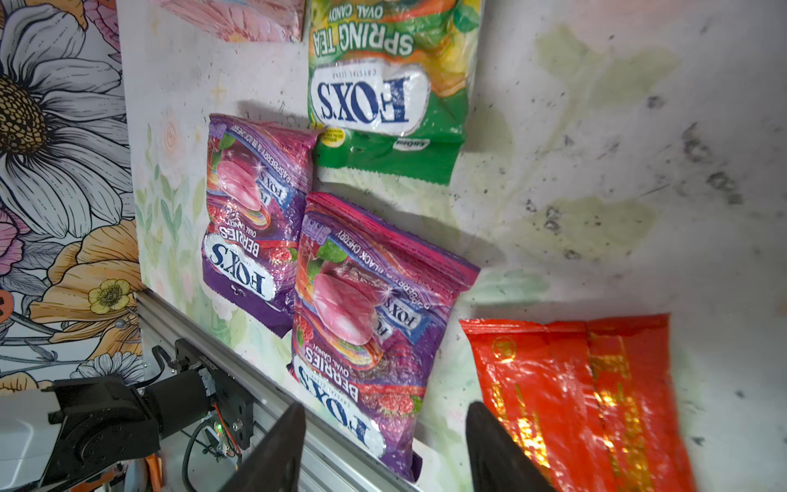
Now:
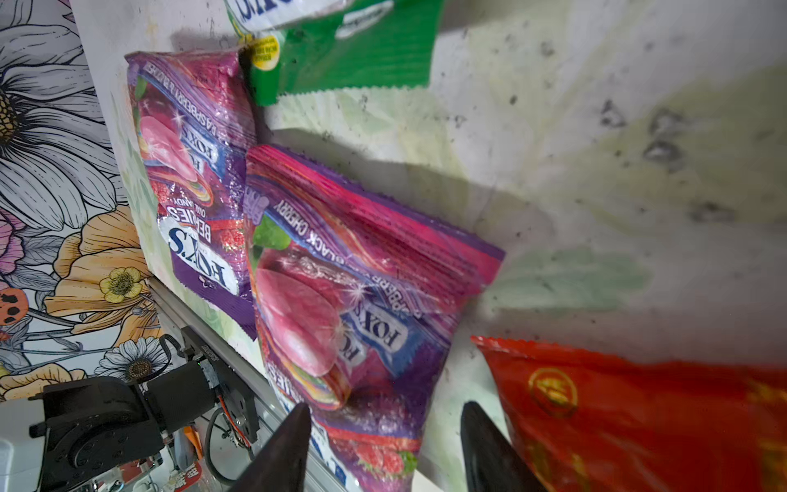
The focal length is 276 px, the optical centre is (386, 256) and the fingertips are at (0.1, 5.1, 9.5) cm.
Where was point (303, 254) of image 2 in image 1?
[353, 265]
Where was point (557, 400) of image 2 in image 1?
[506, 354]
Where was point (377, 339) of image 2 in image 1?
[400, 322]
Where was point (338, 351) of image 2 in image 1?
[373, 330]
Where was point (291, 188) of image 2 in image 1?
[345, 223]
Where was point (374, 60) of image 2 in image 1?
[418, 167]
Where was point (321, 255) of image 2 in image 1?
[368, 266]
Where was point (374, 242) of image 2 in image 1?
[405, 259]
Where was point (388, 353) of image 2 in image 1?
[408, 330]
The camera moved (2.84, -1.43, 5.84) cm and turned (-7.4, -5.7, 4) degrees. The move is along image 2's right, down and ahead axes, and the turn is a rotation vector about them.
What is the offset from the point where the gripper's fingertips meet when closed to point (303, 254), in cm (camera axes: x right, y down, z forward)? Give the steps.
Match in image 1: (353, 265)
Lens distortion: small
Corrected for the turn = (353, 265) rotated by (7.4, 5.7, -4) degrees = (380, 231)
Parallax in x = 380 - 303 = 77 px
Pixels from centre = 380 - 386 = -6 px
Depth = (focal length × move right - pixels from centre × move ahead) / parallax = (276 × 2.84 - (-6) × 5.84) / 77 = (783.84 - (-35.04)) / 77 = 818.88 / 77 = 10.6 cm
Right of the camera = (x - centre x) × depth / focal length = (303 - 386) × 10.6 / 276 = -3.2 cm
Down from the camera = (y - centre y) × depth / focal length = (254 - 256) × 10.6 / 276 = -0.1 cm
From the fingertips = (right, down, depth) - fingertips = (-3.2, -0.1, 10.6) - (0.1, 5.1, 9.5) = (-3.3, -5.2, 1.1) cm
Is that point where the fingertips would close? no
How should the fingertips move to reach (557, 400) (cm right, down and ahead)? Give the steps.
Match in image 1: (506, 354)
Lens distortion: small
Corrected for the turn = (506, 354) rotated by (7.4, 5.7, -4) degrees = (541, 310)
Parallax in y = 310 - 400 = -90 px
Pixels from centre = 310 - 256 = 54 px
Depth = (focal length × move down - pixels from centre × move ahead) / parallax = (276 × (-1.43) - 54 × 5.84) / (-90) = (-394.68 - 315.36) / (-90) = -710.04 / (-90) = 7.9 cm
Right of the camera ≈ 4.9 cm
Down from the camera ≈ 3.8 cm
From the fingertips = (right, down, depth) - fingertips = (4.9, 3.8, 7.9) - (0.1, 5.1, 9.5) = (4.8, -1.3, -1.6) cm
Is that point where the fingertips would close? no
